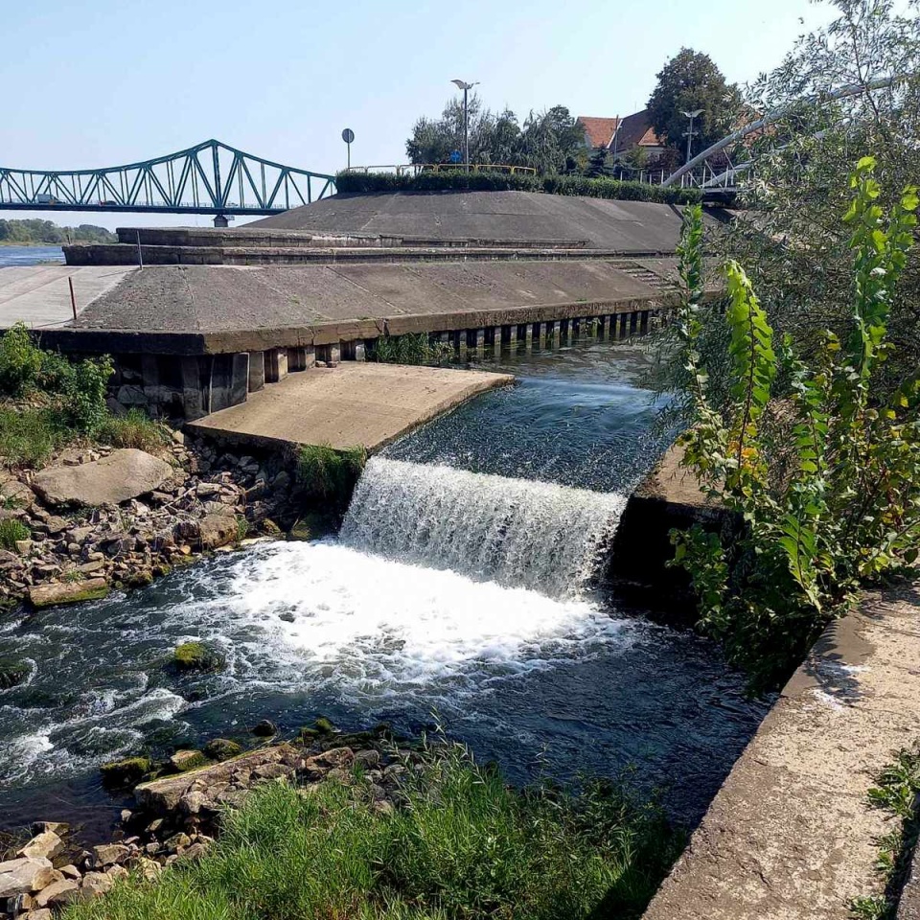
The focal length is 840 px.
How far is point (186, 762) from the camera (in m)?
6.73
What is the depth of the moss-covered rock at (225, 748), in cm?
691.0
